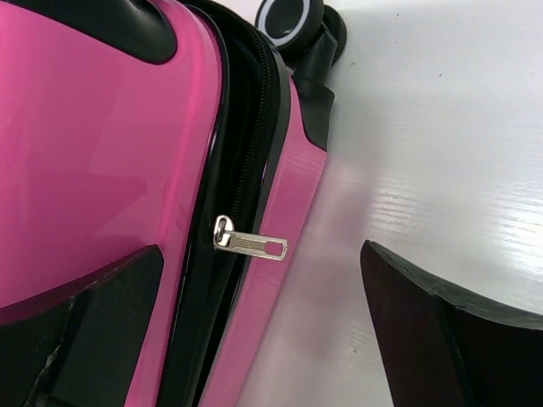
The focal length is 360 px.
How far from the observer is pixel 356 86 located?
0.260 metres

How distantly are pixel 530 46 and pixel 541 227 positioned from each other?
10.5 cm

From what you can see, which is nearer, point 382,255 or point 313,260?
point 382,255

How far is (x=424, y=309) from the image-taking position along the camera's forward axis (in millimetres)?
88

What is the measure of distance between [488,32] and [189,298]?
0.232 metres

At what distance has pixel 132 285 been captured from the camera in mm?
118

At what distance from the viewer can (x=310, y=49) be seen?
9.47 inches

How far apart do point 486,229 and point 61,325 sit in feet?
0.703

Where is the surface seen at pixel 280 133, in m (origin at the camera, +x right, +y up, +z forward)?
(0.004, 0.033, 0.170)

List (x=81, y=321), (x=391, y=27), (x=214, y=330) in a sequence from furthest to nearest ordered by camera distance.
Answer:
(x=391, y=27)
(x=214, y=330)
(x=81, y=321)

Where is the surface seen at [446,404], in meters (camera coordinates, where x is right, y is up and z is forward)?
(0.039, -0.045, 0.077)

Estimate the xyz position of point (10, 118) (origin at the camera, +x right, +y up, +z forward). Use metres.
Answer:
(-0.076, 0.025, 0.102)

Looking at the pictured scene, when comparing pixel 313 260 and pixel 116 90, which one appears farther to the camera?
pixel 313 260

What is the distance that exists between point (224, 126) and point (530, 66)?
0.596 ft

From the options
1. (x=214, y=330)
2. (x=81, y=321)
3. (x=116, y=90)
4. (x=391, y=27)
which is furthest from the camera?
(x=391, y=27)

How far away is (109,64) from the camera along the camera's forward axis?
11.8 cm

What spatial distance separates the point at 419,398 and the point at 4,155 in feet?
0.439

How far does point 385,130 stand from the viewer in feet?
0.796

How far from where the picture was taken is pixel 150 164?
134 millimetres

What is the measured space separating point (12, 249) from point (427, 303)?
11.9 centimetres

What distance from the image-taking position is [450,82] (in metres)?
0.224

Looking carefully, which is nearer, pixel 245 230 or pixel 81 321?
pixel 81 321

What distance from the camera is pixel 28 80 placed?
10.3 centimetres
